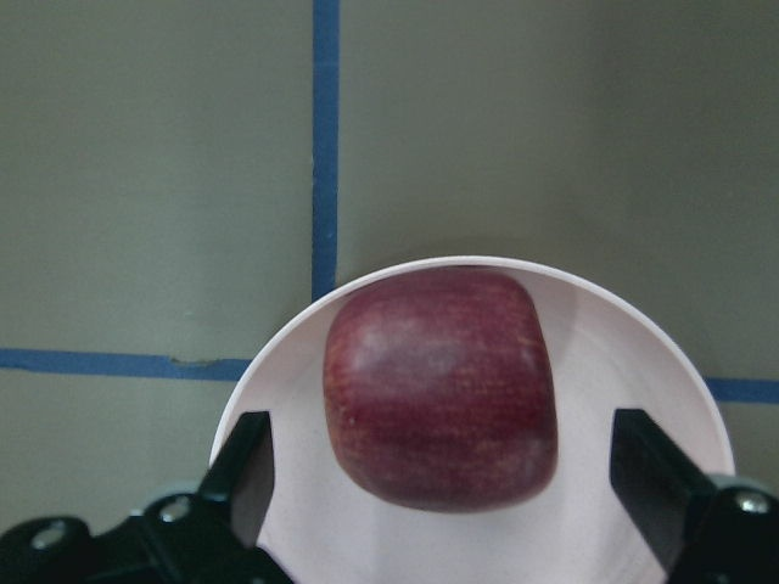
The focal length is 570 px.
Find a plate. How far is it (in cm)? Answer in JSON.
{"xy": [331, 534], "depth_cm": 23.9}
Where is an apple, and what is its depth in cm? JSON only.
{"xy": [436, 380], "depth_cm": 14.9}
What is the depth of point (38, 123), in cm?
21.8
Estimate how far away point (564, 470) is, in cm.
23.2
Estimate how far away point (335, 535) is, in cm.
24.0
